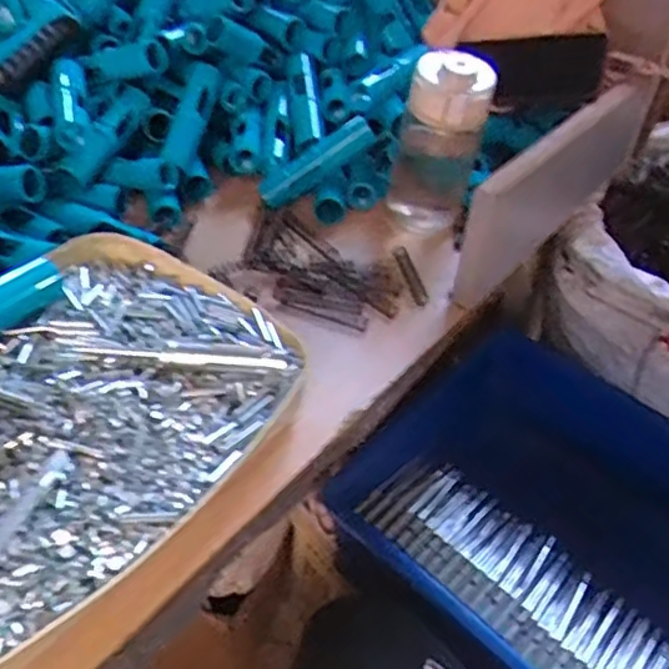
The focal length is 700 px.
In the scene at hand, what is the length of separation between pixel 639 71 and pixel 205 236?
0.50 m

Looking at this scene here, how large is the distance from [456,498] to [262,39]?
0.53m

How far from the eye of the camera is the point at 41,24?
0.67 m

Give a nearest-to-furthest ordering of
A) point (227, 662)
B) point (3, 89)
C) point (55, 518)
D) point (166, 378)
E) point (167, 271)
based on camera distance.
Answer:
point (55, 518), point (166, 378), point (167, 271), point (3, 89), point (227, 662)

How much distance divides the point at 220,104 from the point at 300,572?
56.0cm

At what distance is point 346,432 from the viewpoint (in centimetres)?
47.6

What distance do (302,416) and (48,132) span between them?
0.35 meters

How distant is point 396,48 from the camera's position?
77.0 cm

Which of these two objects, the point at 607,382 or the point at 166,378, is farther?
the point at 607,382

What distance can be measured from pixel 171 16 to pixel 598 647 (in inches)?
30.71

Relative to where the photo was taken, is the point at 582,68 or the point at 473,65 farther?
the point at 582,68

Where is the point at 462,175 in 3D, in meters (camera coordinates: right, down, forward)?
(0.117, -0.146, 0.636)

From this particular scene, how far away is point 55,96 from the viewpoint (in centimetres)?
63.7

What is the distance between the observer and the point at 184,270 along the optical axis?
51.0cm

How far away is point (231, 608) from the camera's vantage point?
817mm

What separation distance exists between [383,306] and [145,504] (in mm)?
279

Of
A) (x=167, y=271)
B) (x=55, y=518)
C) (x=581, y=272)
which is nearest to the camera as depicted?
(x=55, y=518)

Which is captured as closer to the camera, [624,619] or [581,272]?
[624,619]

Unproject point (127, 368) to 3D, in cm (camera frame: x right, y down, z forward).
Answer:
(-12.8, 2.1, 43.0)

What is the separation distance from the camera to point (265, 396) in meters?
0.43

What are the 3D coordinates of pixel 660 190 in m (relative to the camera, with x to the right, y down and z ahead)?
(0.460, -0.203, 0.982)

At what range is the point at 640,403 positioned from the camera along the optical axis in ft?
2.36

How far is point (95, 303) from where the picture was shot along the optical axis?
48.7 centimetres
